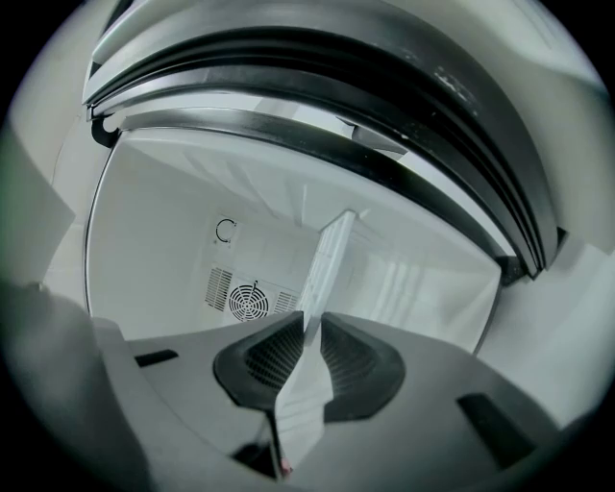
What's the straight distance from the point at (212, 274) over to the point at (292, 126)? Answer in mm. 305 mm.
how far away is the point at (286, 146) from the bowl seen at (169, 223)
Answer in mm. No bowl in view.
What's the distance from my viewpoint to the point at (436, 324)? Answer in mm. 140 mm.
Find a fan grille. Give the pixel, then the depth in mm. (248, 303), 268 mm
